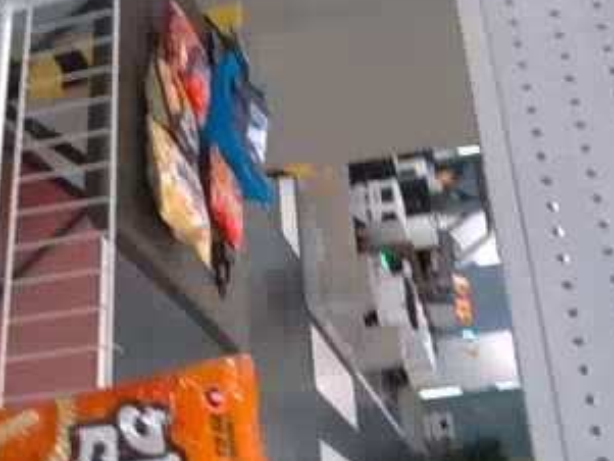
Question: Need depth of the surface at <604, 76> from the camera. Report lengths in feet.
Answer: 1.6

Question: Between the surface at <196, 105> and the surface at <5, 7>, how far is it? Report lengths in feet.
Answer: 3.0

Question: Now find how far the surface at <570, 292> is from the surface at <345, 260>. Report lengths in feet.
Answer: 20.4

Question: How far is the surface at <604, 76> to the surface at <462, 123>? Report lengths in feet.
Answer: 6.7

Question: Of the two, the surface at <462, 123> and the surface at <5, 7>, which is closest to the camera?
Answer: surface at <5, 7>

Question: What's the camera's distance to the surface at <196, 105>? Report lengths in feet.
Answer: 5.0

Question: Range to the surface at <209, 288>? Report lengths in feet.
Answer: 5.2

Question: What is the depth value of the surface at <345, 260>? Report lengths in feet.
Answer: 21.8

